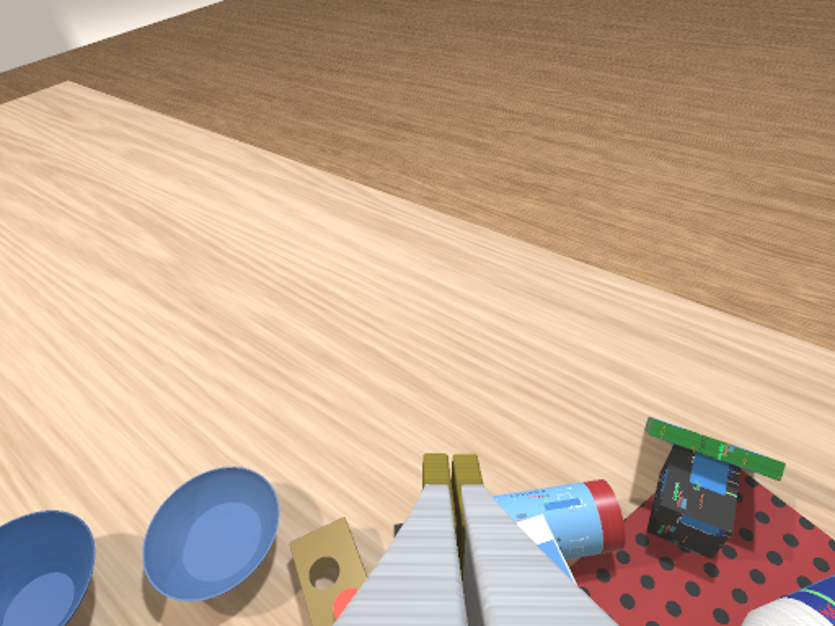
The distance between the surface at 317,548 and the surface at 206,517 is 10.0 cm.
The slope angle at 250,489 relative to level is 46°.
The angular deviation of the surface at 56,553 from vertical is 44°.
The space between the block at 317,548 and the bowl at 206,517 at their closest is 1.1 cm.
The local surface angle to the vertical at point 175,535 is 48°.
